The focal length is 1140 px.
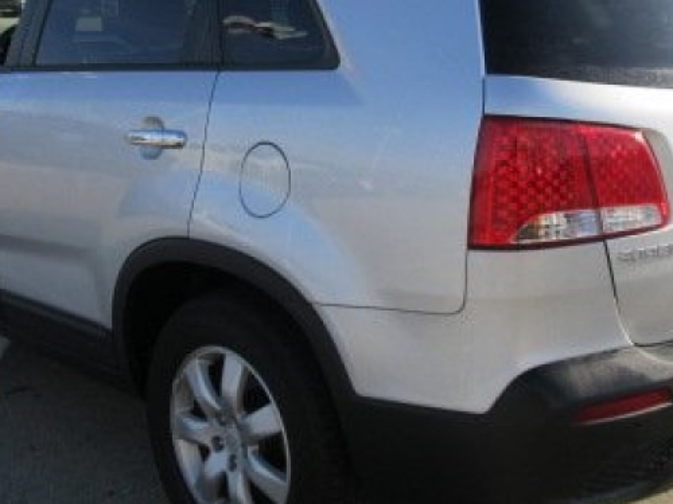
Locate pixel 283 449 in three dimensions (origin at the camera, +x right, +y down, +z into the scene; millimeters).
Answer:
(-135, 503, 2949)

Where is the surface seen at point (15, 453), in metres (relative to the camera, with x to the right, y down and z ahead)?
(-1.09, 0.68, 3.93)

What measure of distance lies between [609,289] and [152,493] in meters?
1.77

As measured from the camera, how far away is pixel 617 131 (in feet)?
8.03

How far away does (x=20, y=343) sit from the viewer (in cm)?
391

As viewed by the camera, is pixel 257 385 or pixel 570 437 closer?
pixel 570 437

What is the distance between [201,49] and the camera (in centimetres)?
313

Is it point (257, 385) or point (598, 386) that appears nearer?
point (598, 386)

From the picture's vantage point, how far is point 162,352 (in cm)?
319

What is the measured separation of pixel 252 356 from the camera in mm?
2868

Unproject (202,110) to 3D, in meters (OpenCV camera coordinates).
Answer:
(-0.35, -0.37, 2.97)

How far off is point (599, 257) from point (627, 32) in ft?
1.88

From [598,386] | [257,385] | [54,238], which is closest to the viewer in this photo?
[598,386]

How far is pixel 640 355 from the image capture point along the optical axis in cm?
252

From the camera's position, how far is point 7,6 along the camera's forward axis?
167 inches

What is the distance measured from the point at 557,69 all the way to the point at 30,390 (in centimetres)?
279

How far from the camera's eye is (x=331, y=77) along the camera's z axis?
8.88ft

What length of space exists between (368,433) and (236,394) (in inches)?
19.1

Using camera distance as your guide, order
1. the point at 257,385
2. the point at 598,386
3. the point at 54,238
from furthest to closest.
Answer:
1. the point at 54,238
2. the point at 257,385
3. the point at 598,386

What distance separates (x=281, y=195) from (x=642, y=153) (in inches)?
33.6

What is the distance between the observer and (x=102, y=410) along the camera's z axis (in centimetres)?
429

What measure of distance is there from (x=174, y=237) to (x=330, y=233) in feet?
1.83

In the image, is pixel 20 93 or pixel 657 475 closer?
pixel 657 475
